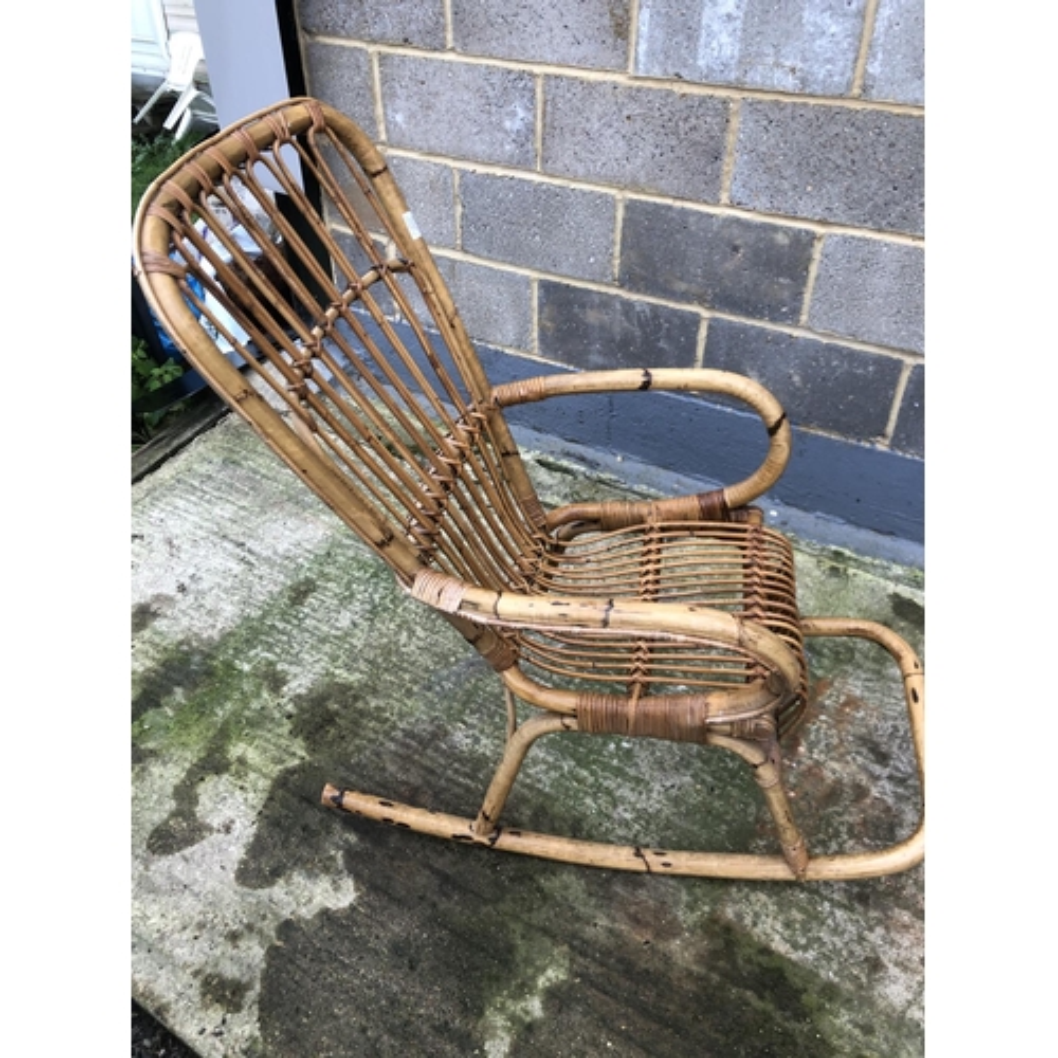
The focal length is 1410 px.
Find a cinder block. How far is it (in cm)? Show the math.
Location: (716, 261)
Opposite edges: (623, 240), (807, 280)
Apparent span = √((807 - 623)² + (280 - 240)²) = 188 px
True span ≈ 40.0 cm
Depth = focal length × true span / apparent span = 1410 × 40.0 / 188 = 300.0 cm
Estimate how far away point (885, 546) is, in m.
3.185
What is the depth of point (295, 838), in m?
2.672
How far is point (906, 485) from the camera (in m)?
3.081
